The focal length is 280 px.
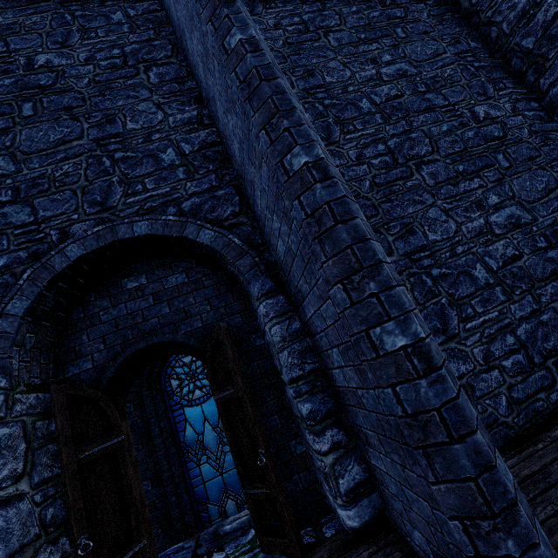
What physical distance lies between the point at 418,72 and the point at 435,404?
6371 mm

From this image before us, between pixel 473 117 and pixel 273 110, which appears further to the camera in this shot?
pixel 473 117

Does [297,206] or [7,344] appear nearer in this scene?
[297,206]

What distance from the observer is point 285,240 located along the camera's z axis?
2902 millimetres

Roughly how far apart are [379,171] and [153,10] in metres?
5.41

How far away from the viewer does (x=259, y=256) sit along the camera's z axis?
3836 mm

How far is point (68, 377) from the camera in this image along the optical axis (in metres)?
3.73

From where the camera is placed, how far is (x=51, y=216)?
12.4 feet

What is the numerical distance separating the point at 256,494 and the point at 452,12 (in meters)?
9.87

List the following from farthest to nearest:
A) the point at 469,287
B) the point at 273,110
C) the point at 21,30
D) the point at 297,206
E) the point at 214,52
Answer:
the point at 21,30, the point at 469,287, the point at 214,52, the point at 273,110, the point at 297,206

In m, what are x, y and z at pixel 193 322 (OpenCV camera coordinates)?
(-1.27, 0.64, 4.12)

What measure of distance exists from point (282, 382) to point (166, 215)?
111 inches

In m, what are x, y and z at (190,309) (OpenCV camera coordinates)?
(-1.33, 0.46, 4.18)

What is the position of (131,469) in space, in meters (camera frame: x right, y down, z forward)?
(-1.91, 2.46, 3.60)

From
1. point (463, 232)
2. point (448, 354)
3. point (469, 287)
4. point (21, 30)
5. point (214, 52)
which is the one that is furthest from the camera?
point (21, 30)

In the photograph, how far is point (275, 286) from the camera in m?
3.58

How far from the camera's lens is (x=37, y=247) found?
361cm

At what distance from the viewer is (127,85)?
4.70m

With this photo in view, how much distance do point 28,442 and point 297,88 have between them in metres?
6.32

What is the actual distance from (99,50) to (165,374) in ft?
20.4

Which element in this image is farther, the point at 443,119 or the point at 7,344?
the point at 443,119

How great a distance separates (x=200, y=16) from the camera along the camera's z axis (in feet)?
9.89

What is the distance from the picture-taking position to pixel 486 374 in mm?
3562
